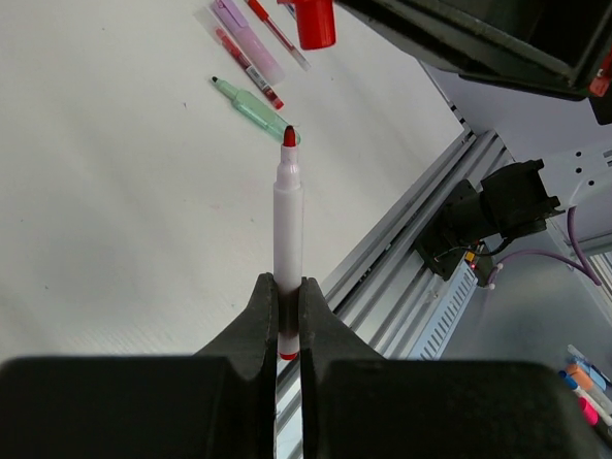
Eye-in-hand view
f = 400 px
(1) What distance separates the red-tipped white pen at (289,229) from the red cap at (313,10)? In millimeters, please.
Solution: around 56mm
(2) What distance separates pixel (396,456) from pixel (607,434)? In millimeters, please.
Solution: around 773mm
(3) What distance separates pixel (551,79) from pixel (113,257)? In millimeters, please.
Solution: around 307mm
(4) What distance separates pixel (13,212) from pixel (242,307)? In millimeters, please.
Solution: around 192mm
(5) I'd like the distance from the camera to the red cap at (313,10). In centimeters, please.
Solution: around 9.1cm
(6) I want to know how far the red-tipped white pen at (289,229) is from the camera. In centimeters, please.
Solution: around 11.7cm
